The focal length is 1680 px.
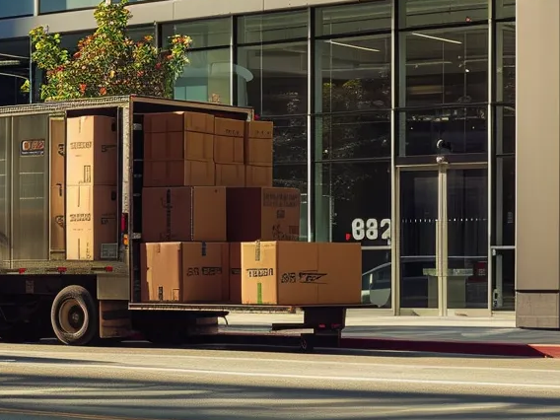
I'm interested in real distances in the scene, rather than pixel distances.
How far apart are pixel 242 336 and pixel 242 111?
3.44 metres

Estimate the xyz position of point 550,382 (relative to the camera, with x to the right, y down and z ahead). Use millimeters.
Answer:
(2547, 1619, 15856)

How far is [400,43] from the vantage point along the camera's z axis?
3077cm

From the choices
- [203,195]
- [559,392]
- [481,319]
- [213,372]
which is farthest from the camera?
[481,319]

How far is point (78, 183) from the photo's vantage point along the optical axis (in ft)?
75.2

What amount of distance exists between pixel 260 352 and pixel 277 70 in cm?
1134

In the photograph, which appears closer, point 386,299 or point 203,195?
point 203,195

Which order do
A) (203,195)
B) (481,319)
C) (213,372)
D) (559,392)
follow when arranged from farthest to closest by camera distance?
1. (481,319)
2. (203,195)
3. (213,372)
4. (559,392)

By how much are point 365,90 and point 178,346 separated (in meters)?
9.32

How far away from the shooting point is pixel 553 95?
24385 millimetres

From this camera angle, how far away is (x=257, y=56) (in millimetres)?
32639

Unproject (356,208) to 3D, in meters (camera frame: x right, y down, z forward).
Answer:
(1.42, -0.03, 31.23)

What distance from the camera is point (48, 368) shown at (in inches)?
709

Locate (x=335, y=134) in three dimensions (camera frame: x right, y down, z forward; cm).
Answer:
(105, -142, 3152)

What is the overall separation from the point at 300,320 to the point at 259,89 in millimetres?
5373

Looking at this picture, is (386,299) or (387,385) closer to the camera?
(387,385)

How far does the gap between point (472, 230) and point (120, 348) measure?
9.34 metres

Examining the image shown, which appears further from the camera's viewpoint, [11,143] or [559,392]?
[11,143]

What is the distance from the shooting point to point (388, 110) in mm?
30846

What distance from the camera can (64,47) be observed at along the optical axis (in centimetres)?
3499

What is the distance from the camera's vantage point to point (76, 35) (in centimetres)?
3484

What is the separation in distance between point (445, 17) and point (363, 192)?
3595 mm

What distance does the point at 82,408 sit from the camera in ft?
44.4
